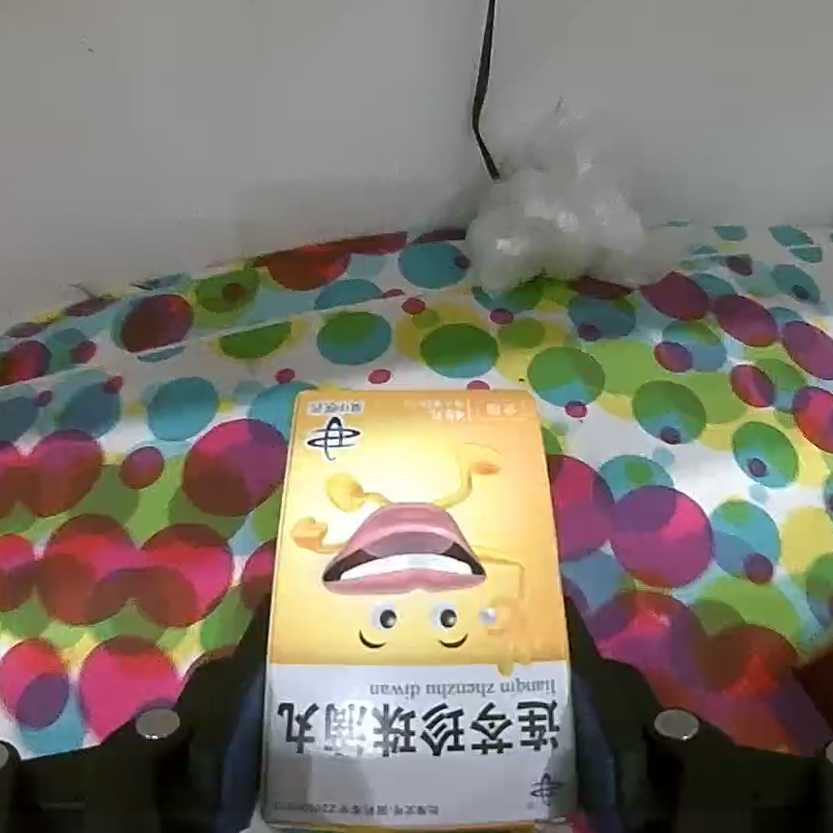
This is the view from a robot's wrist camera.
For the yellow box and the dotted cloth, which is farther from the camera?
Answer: dotted cloth
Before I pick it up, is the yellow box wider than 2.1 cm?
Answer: Yes.
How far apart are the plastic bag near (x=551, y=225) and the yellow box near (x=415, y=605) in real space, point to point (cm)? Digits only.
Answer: 13
